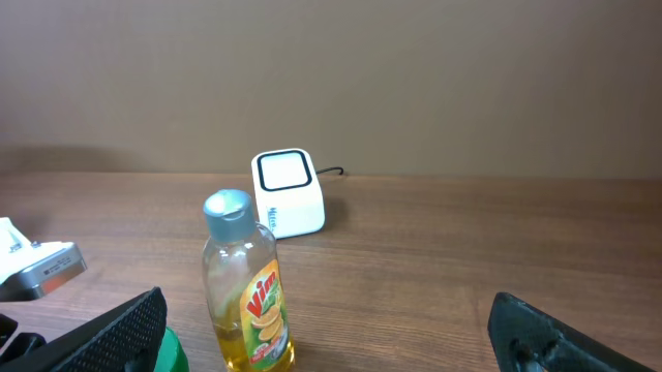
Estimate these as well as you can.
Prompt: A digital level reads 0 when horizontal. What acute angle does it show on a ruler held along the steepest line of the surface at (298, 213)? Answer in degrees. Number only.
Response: 84

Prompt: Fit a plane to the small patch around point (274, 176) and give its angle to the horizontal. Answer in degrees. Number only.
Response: 19

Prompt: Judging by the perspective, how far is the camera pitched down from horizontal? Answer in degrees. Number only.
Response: 26

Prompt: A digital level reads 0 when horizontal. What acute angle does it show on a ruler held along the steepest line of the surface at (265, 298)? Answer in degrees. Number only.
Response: 87

